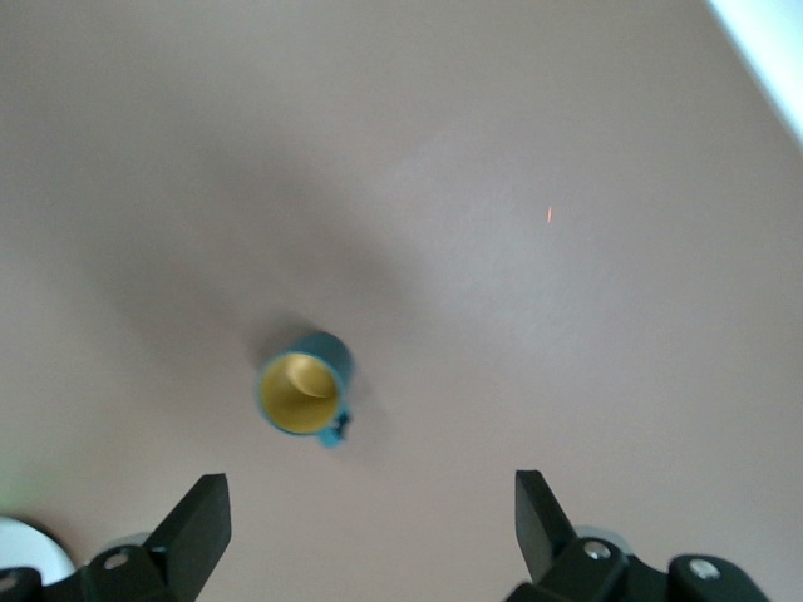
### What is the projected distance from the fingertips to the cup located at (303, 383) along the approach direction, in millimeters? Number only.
360

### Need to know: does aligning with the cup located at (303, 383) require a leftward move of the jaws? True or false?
true

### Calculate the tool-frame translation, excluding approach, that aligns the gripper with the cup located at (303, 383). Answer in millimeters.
left by 96 and down by 70

